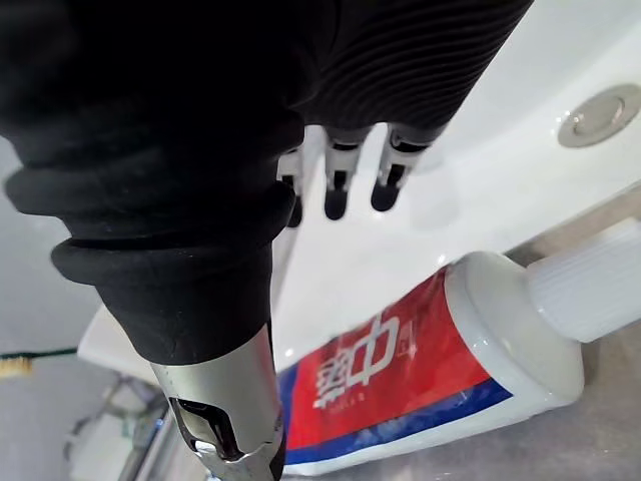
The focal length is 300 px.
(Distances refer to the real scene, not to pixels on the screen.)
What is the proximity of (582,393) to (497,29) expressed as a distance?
122mm

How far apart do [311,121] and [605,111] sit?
0.875 ft

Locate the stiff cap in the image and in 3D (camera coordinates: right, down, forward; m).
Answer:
[590, 292], at (0.097, 0.014, 0.103)

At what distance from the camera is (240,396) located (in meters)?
0.078

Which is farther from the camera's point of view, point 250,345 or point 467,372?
point 467,372

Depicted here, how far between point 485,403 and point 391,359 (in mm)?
40

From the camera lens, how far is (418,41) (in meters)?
0.068

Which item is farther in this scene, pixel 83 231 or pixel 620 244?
pixel 620 244

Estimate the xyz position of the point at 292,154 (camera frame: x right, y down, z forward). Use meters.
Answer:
(-0.006, -0.036, 0.113)

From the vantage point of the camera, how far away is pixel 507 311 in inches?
4.16

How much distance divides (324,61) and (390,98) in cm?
2.6

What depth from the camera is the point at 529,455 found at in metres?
0.113

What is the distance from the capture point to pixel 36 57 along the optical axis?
1.68 inches

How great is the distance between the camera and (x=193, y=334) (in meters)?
0.065

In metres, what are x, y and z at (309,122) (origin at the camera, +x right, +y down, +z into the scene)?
(0.000, -0.038, 0.089)

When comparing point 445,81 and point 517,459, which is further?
point 517,459

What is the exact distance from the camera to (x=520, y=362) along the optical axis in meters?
0.096

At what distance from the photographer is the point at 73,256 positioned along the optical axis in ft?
0.183
